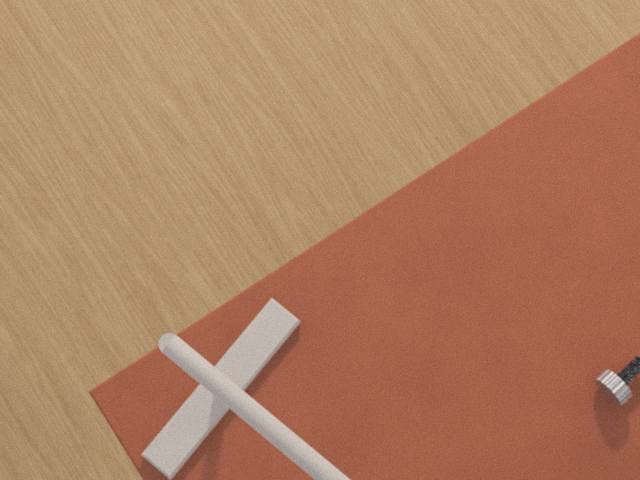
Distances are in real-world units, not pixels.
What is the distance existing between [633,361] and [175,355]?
0.452 meters

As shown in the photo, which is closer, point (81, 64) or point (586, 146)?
point (586, 146)

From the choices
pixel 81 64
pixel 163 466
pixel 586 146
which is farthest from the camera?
pixel 81 64

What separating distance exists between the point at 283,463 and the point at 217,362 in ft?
0.315

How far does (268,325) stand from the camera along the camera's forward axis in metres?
0.880

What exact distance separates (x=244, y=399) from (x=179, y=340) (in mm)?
45

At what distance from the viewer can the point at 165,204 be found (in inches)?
61.10

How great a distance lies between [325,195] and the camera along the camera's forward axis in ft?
5.103

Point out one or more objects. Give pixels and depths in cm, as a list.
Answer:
- bolt (618,382): 85.6 cm

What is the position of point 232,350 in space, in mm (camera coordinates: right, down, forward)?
(-70, 88, 876)

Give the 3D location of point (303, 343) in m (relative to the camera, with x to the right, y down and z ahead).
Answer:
(-0.013, 0.084, 0.889)

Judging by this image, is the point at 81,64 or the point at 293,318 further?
the point at 81,64

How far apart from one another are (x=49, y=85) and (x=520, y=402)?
0.961m

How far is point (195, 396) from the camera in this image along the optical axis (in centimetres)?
86.9

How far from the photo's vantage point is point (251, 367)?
873 millimetres

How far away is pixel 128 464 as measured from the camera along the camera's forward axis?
1480mm

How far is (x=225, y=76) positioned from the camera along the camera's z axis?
5.217ft

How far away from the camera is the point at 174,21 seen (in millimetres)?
1607
